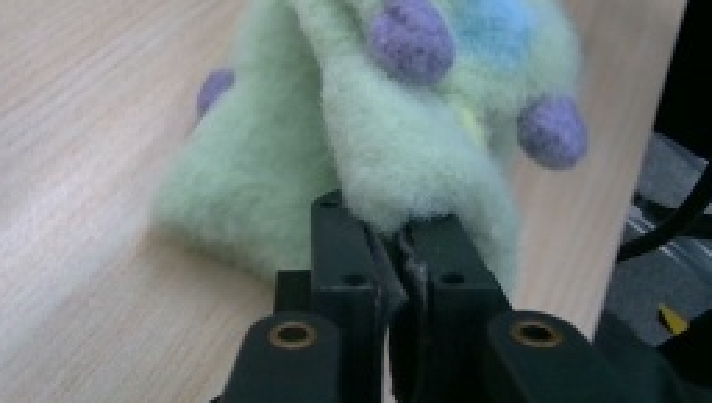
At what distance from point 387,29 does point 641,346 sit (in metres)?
0.274

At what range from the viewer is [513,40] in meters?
0.118

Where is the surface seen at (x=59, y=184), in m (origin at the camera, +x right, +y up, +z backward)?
(-0.061, 0.003, -0.122)

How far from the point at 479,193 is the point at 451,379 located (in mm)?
31

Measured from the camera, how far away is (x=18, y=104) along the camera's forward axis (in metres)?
0.126

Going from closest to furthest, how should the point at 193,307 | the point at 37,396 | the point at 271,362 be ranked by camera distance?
the point at 271,362, the point at 37,396, the point at 193,307

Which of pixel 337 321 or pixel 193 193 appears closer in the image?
pixel 337 321

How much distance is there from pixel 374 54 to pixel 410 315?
40mm

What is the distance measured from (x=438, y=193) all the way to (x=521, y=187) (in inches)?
4.06

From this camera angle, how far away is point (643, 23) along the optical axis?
273mm

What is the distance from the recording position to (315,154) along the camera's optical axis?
0.358ft

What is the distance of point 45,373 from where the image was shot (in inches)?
4.15

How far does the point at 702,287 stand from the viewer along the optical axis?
1.321 metres

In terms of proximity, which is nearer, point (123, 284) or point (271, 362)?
point (271, 362)

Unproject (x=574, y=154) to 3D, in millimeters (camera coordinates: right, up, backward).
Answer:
(43, 9, -121)

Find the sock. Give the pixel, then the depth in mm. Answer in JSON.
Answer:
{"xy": [393, 98], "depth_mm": 92}

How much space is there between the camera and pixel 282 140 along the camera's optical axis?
114 millimetres

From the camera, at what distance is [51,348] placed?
10.7 centimetres
